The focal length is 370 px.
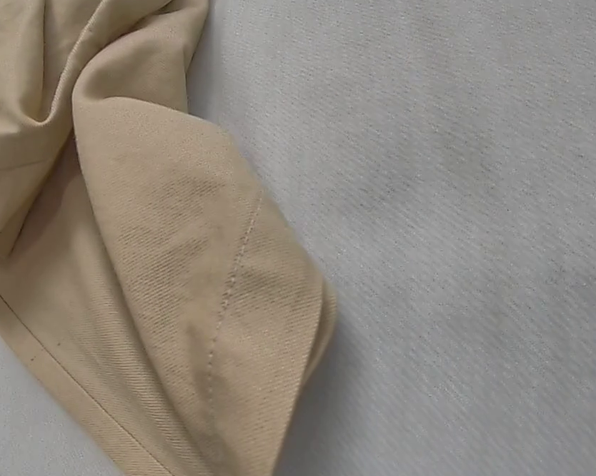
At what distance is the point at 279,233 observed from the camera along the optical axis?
0.087 meters

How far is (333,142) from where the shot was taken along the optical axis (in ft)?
0.377

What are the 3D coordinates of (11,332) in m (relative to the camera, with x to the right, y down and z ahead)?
(-0.118, 0.036, 0.121)

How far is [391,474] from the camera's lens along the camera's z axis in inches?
2.96

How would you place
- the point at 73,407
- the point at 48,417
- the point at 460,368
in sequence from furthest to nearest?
1. the point at 48,417
2. the point at 73,407
3. the point at 460,368

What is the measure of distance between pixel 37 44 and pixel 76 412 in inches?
5.01

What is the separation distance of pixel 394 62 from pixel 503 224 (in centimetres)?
6.2

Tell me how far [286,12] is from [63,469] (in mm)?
212

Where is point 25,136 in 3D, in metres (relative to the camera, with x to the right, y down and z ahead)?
(-0.084, -0.036, 0.098)

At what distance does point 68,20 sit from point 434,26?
12.2cm

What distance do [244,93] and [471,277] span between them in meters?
0.103

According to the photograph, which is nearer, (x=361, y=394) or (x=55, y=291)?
(x=361, y=394)

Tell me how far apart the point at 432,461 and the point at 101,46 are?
15.5 cm

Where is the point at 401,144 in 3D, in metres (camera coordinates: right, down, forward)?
(0.029, -0.027, 0.105)

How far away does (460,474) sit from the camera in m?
0.070

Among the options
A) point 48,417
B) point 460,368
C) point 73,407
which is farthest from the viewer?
point 48,417

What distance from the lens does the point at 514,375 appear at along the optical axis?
73mm

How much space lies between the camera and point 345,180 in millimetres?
108

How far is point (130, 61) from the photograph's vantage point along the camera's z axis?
106 mm

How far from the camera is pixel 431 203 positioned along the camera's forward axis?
0.314 ft

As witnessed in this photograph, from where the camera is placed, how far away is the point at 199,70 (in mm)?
158

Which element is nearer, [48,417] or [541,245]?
[541,245]

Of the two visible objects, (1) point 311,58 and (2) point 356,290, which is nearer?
(2) point 356,290
